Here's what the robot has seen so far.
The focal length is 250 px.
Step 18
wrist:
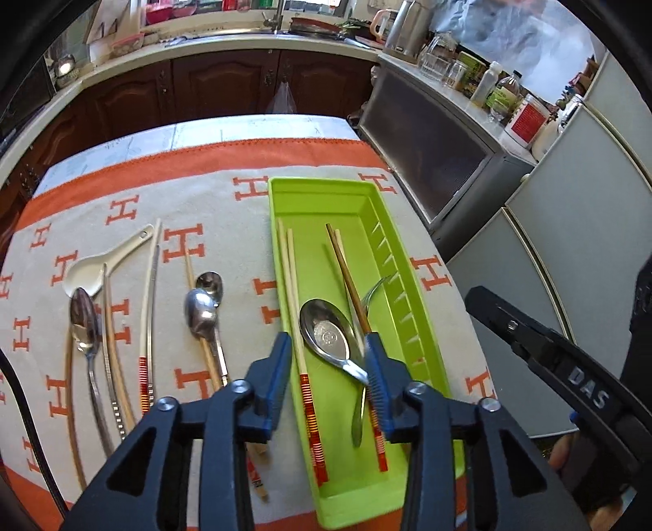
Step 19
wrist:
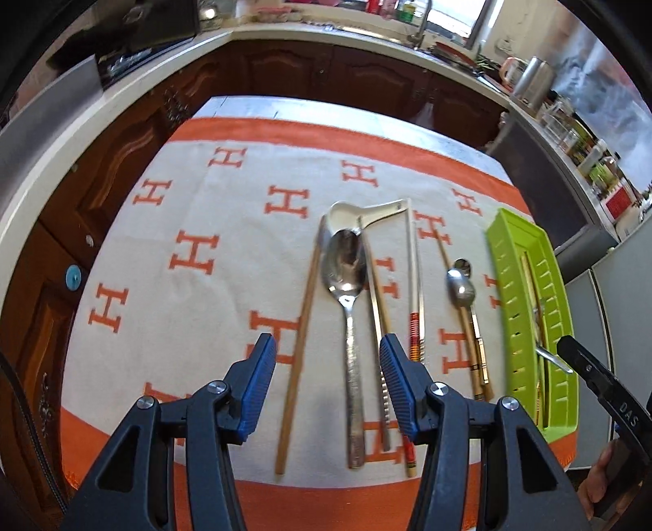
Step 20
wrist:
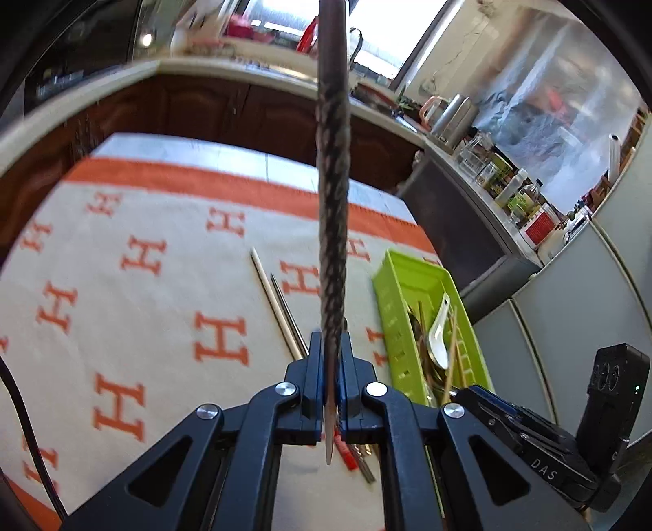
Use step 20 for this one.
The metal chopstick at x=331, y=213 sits 5.8 cm from the camera.
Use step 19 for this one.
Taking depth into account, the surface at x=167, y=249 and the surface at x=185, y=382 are 13.0 cm apart.
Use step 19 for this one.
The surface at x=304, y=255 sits 23.6 cm from the camera.
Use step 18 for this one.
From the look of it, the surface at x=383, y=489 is 14.9 cm from the camera.
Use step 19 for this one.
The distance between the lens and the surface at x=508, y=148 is 69.2 cm.
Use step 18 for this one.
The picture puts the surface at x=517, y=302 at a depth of 43.9 cm.
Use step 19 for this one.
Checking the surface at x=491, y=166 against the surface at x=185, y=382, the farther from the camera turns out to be the surface at x=491, y=166.
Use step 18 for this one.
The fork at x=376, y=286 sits 23.8 cm from the camera.
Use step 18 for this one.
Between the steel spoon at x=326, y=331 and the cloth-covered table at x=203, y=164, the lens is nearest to the steel spoon.
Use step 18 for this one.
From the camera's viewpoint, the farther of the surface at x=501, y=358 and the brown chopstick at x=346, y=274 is the surface at x=501, y=358.
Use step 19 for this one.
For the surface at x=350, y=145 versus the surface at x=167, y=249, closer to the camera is the surface at x=167, y=249.
